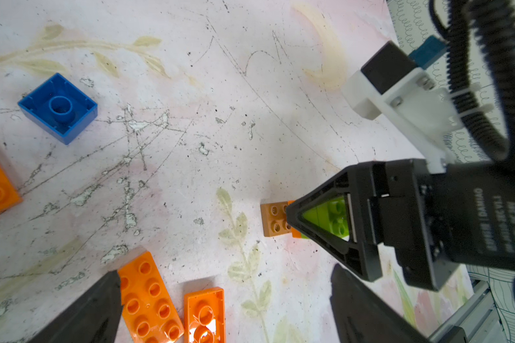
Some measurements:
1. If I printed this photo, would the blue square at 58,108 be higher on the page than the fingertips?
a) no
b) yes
b
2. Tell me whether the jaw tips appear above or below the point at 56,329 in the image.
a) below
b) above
b
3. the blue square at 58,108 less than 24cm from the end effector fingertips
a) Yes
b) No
a
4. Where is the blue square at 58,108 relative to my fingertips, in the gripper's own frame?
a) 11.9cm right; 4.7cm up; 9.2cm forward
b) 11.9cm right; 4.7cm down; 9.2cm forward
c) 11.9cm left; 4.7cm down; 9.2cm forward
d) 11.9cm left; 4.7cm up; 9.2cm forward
d
